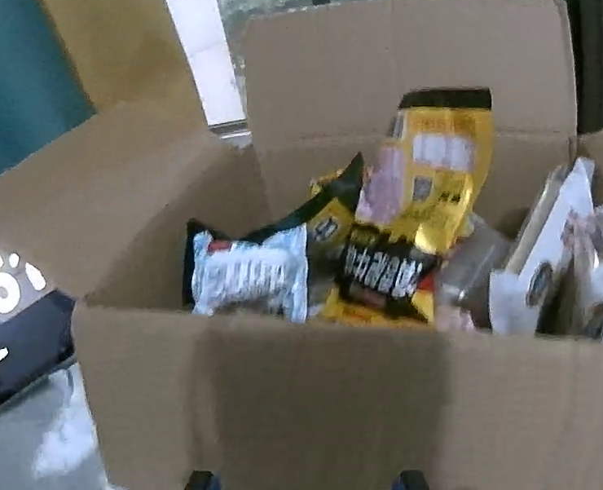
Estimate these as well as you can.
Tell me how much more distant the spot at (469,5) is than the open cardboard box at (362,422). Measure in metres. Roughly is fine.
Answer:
0.16 m
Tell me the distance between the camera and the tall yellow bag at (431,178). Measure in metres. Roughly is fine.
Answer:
0.25 m
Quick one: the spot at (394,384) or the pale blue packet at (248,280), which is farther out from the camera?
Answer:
the pale blue packet at (248,280)
